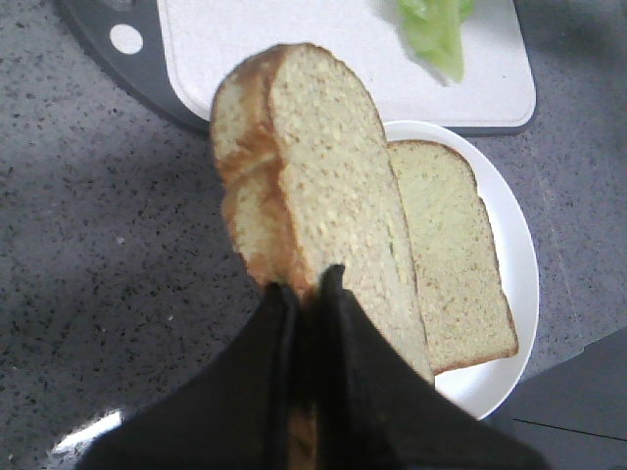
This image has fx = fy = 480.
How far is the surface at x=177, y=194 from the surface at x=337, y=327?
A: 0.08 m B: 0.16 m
B
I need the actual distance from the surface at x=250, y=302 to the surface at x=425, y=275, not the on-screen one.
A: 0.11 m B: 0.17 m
A
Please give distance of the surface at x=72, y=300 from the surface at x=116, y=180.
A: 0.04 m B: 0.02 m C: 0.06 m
C
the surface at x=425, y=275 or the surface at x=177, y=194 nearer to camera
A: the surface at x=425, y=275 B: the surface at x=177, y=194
B
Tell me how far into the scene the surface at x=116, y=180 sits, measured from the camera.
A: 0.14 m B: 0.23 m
B
